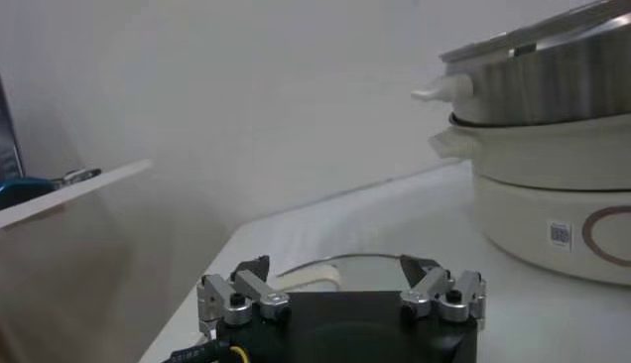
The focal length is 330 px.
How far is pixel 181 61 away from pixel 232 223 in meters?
0.370

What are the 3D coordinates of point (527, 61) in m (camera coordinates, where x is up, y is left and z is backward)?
(0.090, -0.160, -0.243)

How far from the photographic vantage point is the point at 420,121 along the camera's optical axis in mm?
668

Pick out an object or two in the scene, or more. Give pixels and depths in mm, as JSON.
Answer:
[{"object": "steamer", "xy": [554, 211], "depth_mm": 271}, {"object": "small square sticker", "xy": [561, 234], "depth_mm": 273}]

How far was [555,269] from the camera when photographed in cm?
28.9

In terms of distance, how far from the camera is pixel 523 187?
0.293m

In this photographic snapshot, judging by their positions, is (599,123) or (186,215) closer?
(599,123)

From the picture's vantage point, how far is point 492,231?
0.353 meters

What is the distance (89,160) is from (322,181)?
21.61 inches

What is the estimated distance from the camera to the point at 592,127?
22.4 cm

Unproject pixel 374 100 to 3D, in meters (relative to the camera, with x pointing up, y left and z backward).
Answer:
(0.165, -0.121, -0.666)

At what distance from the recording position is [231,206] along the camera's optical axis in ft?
2.496

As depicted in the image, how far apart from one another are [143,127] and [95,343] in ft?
2.144

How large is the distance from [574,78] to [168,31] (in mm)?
697

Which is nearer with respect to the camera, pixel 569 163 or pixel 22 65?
pixel 569 163

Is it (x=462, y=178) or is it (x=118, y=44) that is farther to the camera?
(x=118, y=44)

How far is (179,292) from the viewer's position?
33.08 inches

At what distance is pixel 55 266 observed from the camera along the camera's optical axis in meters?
0.855
